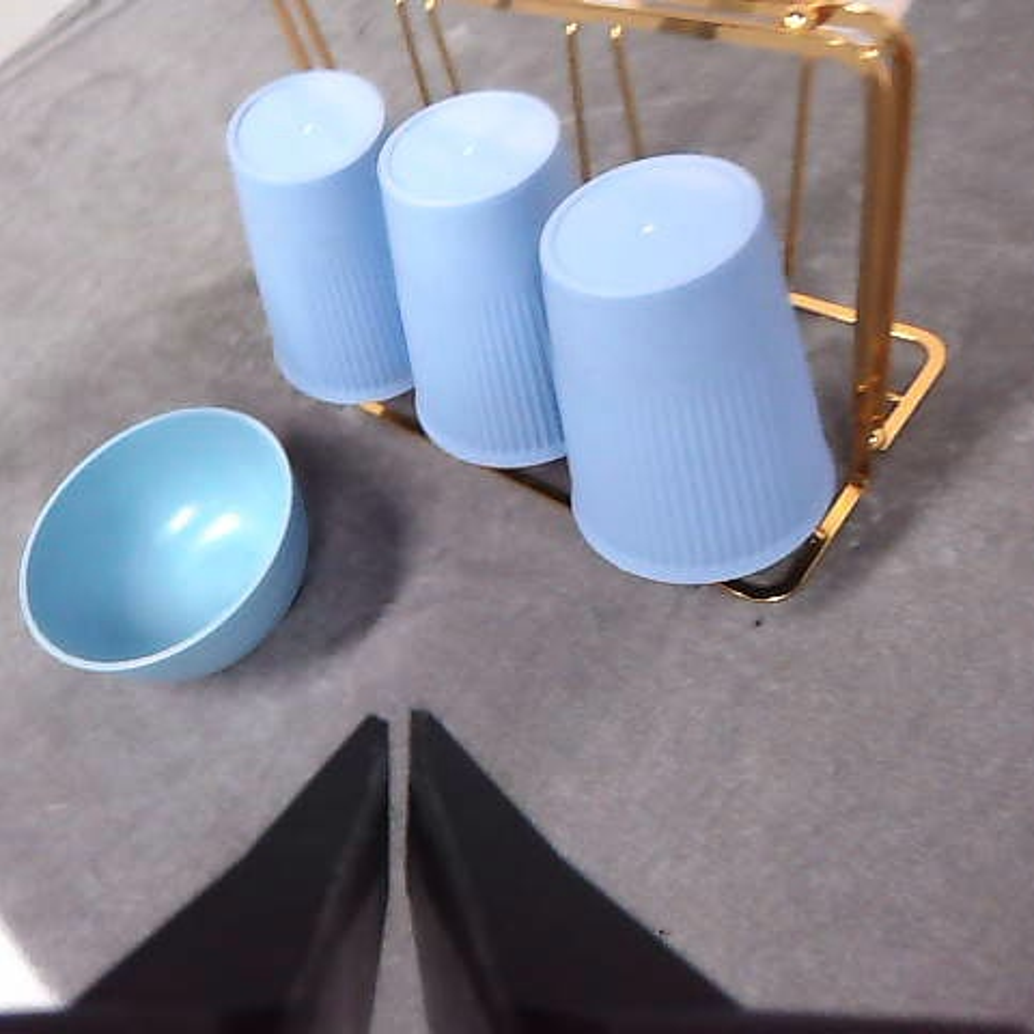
**Measuring sideways from the blue cup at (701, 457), which edge of the frame, left or right, could a ruler reach in the shortest distance?
a) right
b) left**
a) right

**To move the blue cup toward the middle of the image, do I slide it right or left?
a) right
b) left**
b) left

